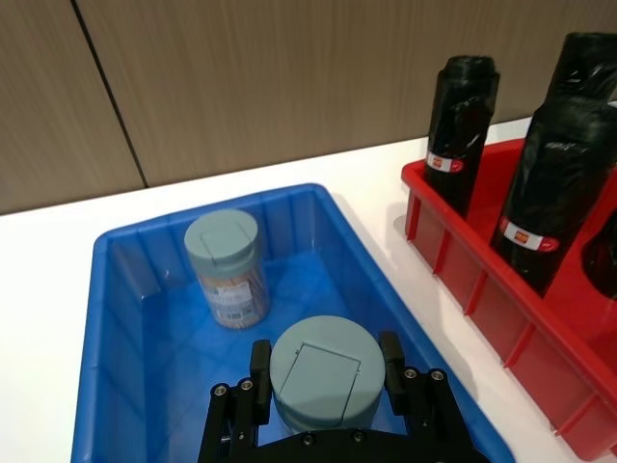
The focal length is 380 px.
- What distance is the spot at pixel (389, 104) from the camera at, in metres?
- Approx. 0.482 metres.
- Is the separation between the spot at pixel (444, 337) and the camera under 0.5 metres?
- Yes.
